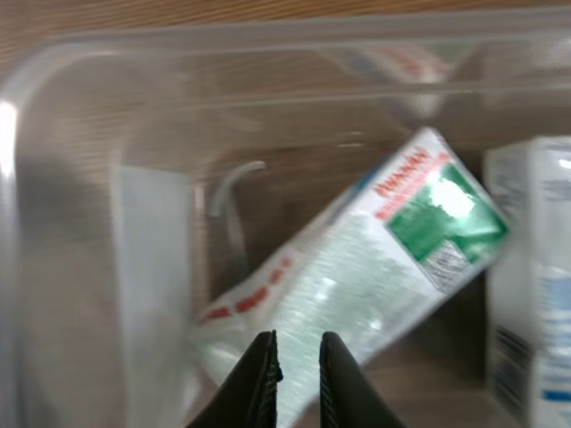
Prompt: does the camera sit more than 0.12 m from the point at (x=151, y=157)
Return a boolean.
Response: True

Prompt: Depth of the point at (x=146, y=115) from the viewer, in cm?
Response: Estimated at 17.4 cm.

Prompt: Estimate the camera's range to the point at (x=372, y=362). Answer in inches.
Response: Roughly 6.7 in from the viewpoint.

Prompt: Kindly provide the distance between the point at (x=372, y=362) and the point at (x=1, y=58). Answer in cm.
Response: Close to 21.7 cm.

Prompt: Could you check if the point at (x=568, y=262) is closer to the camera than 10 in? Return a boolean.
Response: True

